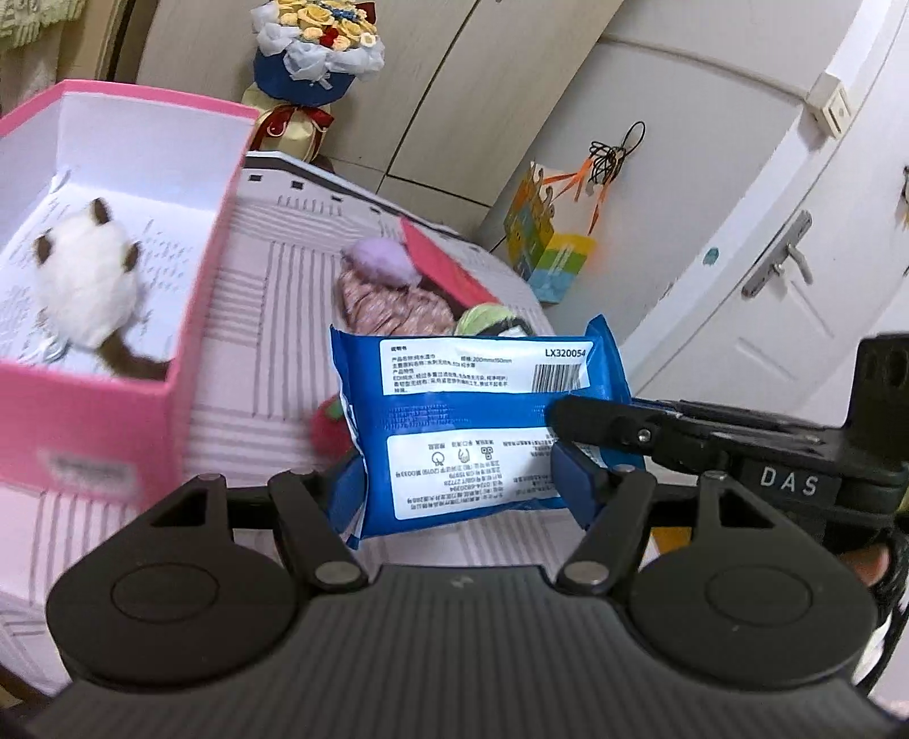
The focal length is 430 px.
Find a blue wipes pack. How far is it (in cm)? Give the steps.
Location: (472, 421)
Opposite edges: (476, 336), (497, 512)
Size in pixels = sqrt((497 - 476)^2 + (512 - 336)^2) = 177 px
Real size ≈ 6.6 cm
Depth = focal length * real size / size in pixels = 430 * 6.6 / 177 = 16.0 cm
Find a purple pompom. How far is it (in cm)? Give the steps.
Location: (378, 262)
Opposite edges: (345, 247), (419, 272)
Size in pixels = sqrt((419 - 345)^2 + (272 - 247)^2) = 78 px
Real size ≈ 6.3 cm
Depth = focal length * real size / size in pixels = 430 * 6.3 / 78 = 34.7 cm
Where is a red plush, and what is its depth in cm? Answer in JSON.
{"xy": [330, 432], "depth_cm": 24.0}
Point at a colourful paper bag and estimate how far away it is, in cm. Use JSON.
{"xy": [546, 256], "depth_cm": 80.9}
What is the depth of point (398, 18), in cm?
72.8
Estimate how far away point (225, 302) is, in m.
0.284
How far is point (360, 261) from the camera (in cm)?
31.8
